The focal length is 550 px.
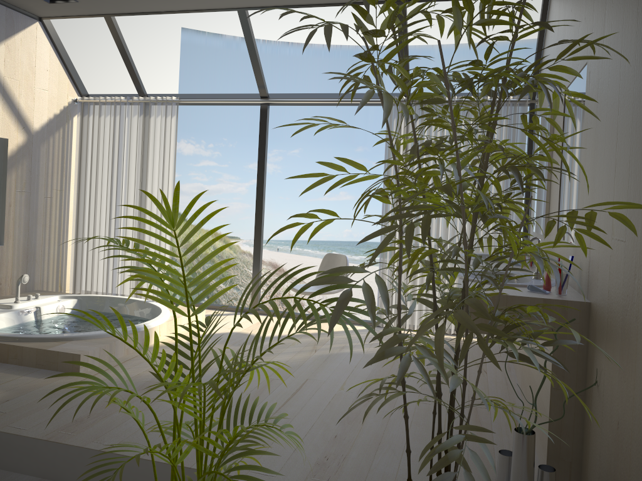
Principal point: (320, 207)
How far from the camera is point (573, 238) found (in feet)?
8.98

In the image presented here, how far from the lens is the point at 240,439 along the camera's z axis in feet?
4.75

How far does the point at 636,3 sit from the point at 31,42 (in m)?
5.15

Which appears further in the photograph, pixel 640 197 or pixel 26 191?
pixel 26 191

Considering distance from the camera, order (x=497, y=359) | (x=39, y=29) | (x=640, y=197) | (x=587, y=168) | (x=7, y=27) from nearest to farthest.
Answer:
(x=640, y=197), (x=587, y=168), (x=497, y=359), (x=7, y=27), (x=39, y=29)

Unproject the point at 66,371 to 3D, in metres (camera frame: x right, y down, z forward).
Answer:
(-1.56, 1.01, 3.41)

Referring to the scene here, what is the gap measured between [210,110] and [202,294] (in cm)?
1414

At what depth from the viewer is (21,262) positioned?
524 cm

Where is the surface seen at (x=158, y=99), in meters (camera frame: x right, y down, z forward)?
(-1.64, -1.09, 5.58)

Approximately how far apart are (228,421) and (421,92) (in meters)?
1.05

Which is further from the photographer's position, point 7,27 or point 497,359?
point 7,27

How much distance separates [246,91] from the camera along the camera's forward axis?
50.2 feet

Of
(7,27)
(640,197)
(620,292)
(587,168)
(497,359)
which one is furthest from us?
(7,27)

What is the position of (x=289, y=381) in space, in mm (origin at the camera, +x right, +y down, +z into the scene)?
(-194, 1086, 3464)

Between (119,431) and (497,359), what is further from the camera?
(497,359)

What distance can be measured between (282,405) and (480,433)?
3.44 feet

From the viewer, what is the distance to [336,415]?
2.94 meters

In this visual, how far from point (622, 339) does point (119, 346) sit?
311cm

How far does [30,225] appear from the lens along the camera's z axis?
533cm

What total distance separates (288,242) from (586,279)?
1340 centimetres

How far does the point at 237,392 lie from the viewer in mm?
3219

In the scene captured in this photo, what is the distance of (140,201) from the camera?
5632 mm

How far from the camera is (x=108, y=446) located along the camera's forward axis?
246 cm
